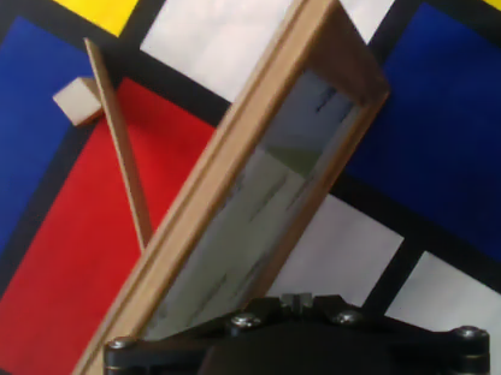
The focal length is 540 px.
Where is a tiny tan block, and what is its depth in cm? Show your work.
Pixel: (77, 99)
Endpoints: (69, 84), (94, 117)
Size in pixels = √((94 - 69)² + (117 - 84)²) = 41 px
Actual size ≈ 3.3 cm
Distance = focal length · actual size / size in pixels = 540 · 3.3 / 41 = 43.5 cm
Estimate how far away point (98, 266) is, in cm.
49.3
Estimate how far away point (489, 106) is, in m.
0.48
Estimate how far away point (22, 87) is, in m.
0.47
